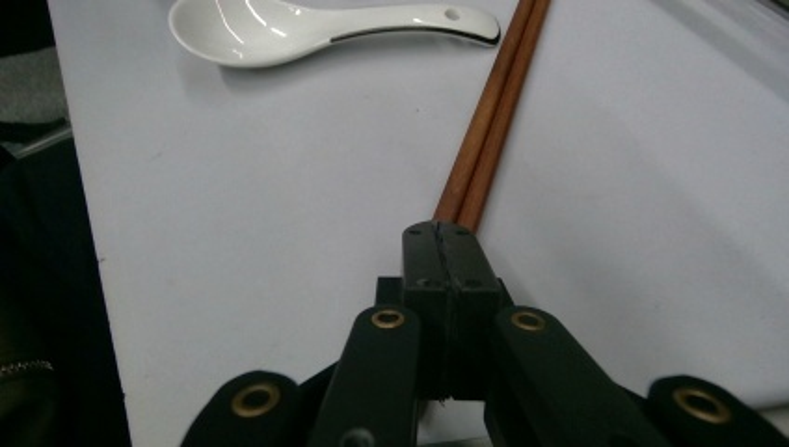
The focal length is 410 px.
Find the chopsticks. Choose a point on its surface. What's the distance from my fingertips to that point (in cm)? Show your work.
Where the fingertips would meet: at (426, 254), depth ~ 11.2 cm
Chopsticks: at (494, 112), depth ~ 14.6 cm
Ahead = object depth - fingertip depth = 14.6 - 11.2 = 3.4 cm
Right of the fingertips ~ 2.7 cm
Down from the fingertips ~ -4.9 cm
Straight-line distance = sqrt(ahead**2 + right**2 + down**2) = sqrt(3.4**2 + 2.7**2 + (-4.9)**2) = 6.5 cm
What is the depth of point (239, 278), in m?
0.136
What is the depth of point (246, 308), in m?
0.131
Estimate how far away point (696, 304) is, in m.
0.113
